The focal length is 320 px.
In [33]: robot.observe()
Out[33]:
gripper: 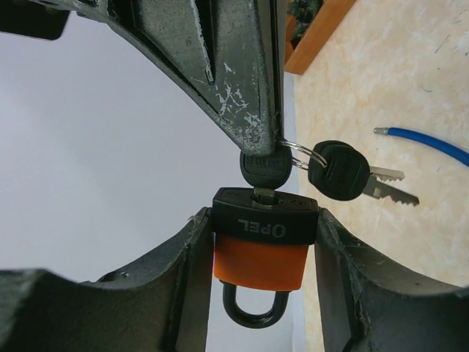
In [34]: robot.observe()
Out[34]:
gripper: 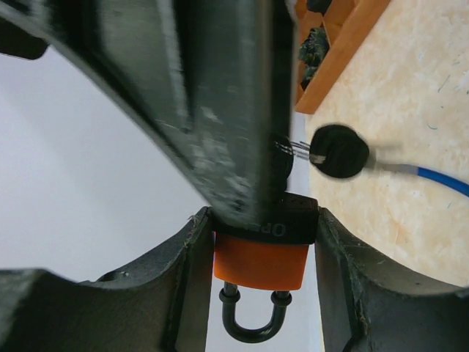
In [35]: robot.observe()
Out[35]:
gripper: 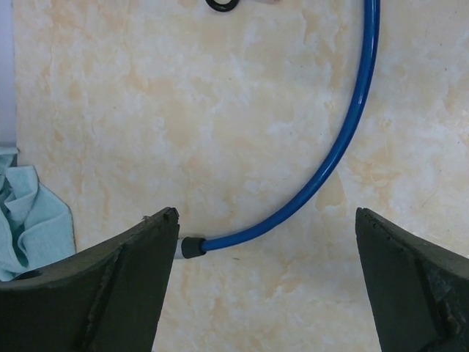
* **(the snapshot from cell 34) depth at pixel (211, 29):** 3 inches
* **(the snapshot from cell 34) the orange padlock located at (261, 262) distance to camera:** 5 inches
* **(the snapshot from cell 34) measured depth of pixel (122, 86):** 4 inches
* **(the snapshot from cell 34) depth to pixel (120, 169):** 25 inches
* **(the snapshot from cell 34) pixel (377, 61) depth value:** 20 inches
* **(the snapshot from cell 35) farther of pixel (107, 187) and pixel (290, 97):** Pixel (107, 187)
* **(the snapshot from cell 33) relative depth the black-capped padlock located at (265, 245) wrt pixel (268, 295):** -20 inches
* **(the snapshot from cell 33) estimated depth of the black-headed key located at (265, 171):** 5 inches
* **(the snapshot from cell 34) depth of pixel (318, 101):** 27 inches
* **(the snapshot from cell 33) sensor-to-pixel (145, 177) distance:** 24 inches
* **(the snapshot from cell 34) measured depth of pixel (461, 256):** 13 inches
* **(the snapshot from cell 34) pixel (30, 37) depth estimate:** 7 inches
